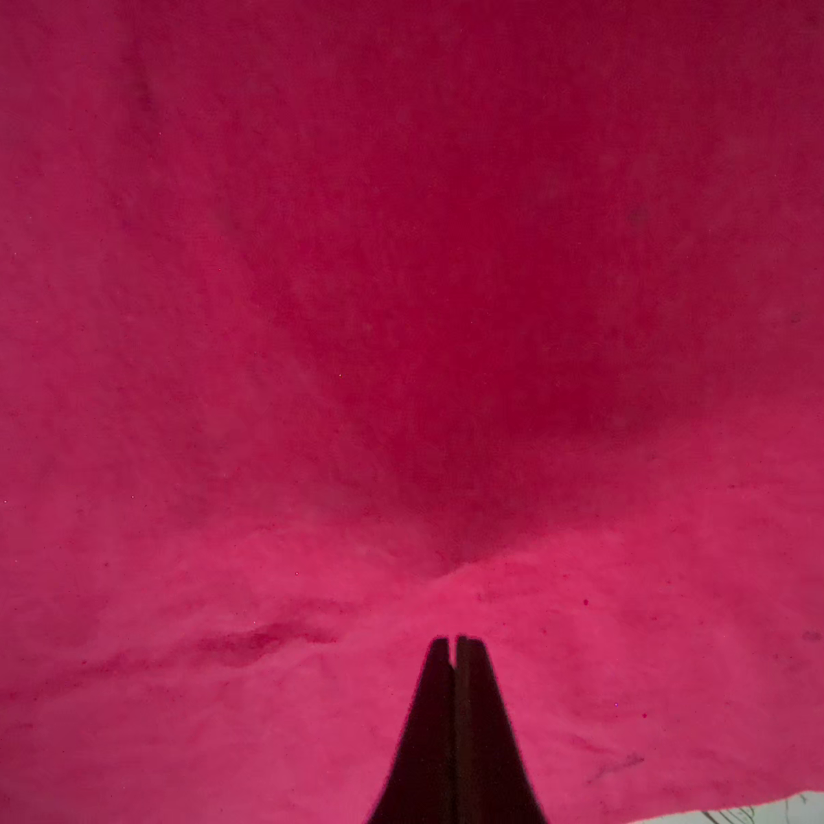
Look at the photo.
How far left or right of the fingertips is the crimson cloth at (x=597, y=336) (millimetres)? Right 26 mm
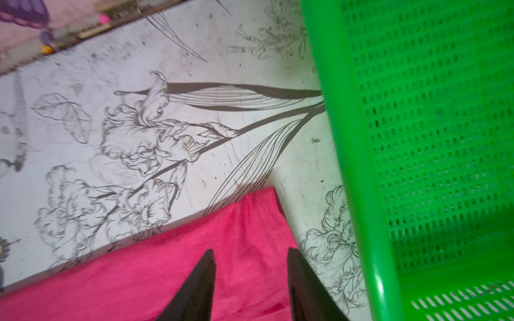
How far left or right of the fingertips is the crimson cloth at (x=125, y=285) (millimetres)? Left 143 mm
